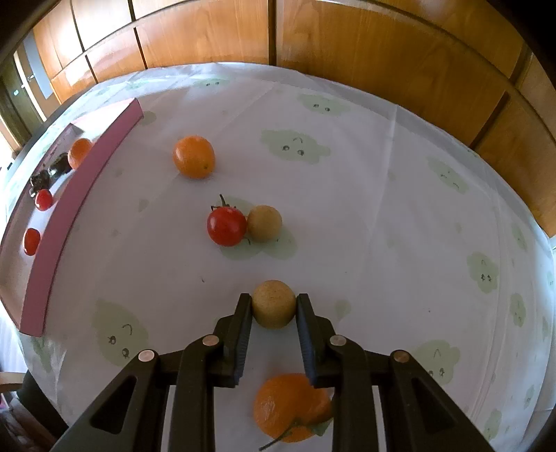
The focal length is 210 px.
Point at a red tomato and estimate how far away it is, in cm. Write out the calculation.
Position in the image: (226, 223)
Opposite edges: (211, 212), (242, 238)
Size in the image = sqrt((242 - 211)**2 + (238 - 212)**2) = 40 px
Actual size ~ 2.6 cm
Depth = focal length * actual size / size in the image = 210 * 2.6 / 40 = 13.7 cm
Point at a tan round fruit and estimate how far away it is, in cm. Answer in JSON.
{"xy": [273, 297], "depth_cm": 11.1}
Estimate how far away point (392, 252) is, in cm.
14.2
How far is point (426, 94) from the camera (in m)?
0.201
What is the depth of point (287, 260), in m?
0.139
